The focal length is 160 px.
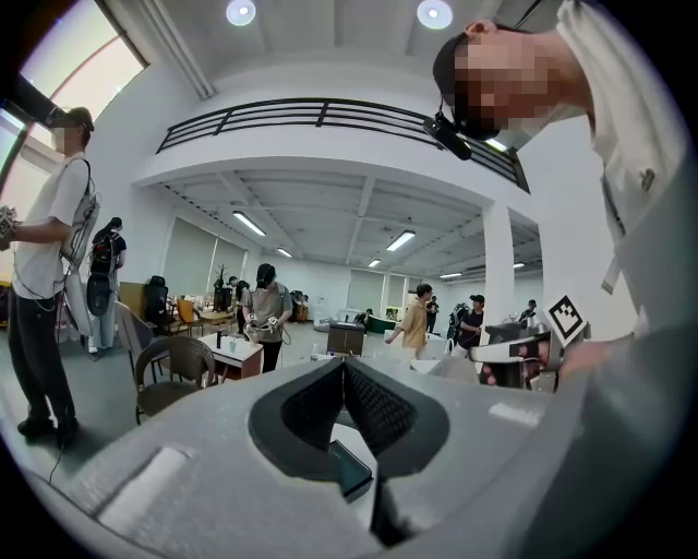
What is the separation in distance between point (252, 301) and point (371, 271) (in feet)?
14.134

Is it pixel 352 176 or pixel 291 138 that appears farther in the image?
pixel 352 176

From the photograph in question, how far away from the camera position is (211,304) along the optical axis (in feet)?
13.892

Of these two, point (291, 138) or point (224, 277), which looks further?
point (224, 277)

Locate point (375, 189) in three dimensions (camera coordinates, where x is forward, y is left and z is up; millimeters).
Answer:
(2294, -454, 1322)

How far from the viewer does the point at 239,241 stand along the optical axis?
4.885m

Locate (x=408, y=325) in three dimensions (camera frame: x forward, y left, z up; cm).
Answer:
(225.1, -91.1, -71.1)

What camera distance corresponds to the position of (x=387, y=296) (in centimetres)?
539.1

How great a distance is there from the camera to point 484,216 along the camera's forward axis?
5.593 ft

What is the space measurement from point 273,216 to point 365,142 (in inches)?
115.43

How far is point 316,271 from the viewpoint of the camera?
553.0cm

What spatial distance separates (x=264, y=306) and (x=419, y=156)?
2.436 metres

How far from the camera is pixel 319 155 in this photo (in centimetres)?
142.3

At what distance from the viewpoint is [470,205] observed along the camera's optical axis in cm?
216.8

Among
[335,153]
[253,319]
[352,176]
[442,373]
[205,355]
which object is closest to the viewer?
[205,355]

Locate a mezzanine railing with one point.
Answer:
(326,115)

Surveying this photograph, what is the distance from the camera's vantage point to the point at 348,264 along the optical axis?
5601 mm

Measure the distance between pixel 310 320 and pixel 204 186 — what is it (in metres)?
4.679
